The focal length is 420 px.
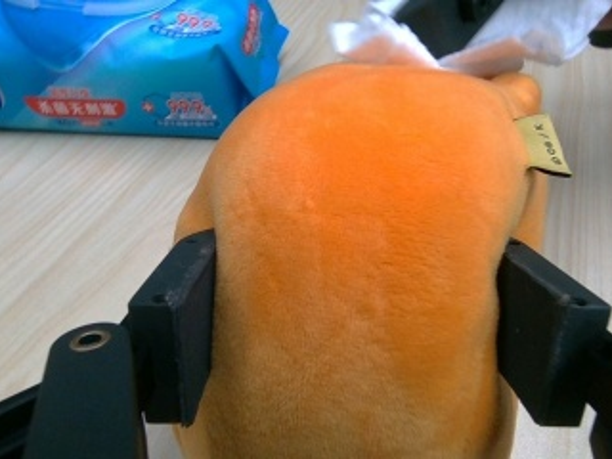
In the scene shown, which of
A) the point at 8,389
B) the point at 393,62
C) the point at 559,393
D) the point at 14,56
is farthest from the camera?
the point at 14,56

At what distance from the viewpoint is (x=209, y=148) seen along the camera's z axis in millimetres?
261

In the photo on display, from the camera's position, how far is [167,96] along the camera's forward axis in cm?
24.1

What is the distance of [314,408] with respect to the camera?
72 millimetres

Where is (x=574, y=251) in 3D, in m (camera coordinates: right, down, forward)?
(0.133, 0.011, 0.203)

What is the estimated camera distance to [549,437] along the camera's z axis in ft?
0.48

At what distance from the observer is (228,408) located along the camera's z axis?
7.9 centimetres

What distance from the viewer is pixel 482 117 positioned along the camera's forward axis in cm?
8.3

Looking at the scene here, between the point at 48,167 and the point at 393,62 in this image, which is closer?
the point at 393,62

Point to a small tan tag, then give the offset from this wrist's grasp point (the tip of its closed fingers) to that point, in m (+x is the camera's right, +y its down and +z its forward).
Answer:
[544,146], offset (0.042, -0.026, -0.023)

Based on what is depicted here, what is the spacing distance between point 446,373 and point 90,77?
24.5 cm

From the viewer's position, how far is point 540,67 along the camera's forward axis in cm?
32.2

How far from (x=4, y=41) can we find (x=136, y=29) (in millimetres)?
75

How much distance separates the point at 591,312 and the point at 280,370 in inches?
2.05

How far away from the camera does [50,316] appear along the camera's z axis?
0.18m

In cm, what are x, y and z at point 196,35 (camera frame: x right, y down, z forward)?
(-6.1, -10.7, 22.9)

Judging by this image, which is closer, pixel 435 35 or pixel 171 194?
pixel 435 35

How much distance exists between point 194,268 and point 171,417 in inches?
1.01
